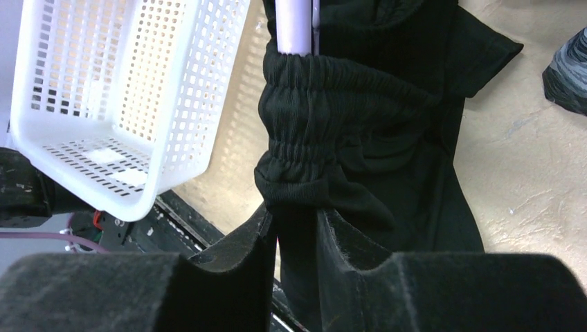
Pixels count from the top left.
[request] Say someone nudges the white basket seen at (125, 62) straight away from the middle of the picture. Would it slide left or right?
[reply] left
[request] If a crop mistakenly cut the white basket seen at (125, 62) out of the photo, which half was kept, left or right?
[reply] right
